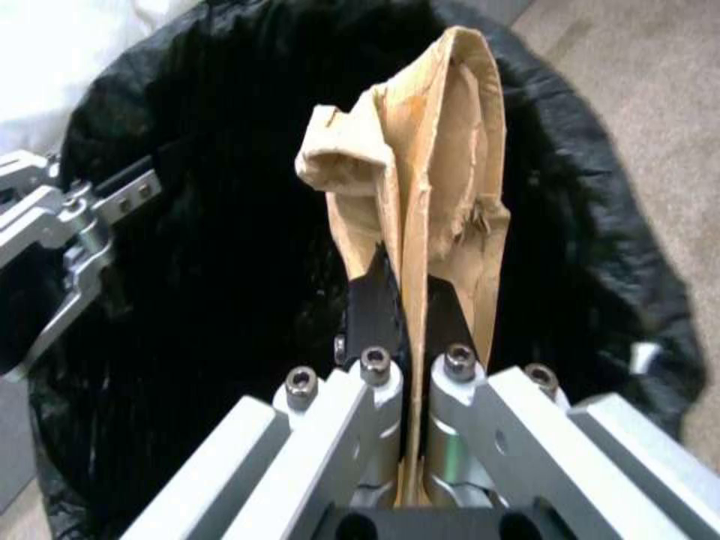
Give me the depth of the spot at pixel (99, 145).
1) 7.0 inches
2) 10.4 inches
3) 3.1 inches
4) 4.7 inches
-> 1)
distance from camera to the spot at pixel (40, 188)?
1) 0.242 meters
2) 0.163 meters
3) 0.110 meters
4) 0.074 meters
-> 2)
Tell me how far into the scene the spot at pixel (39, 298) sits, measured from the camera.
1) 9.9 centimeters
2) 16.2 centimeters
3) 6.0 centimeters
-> 2)
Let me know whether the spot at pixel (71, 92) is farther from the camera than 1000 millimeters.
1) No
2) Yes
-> 1)
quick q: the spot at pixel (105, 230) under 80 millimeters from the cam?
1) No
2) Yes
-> 1)
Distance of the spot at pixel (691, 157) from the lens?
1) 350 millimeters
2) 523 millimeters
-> 2)
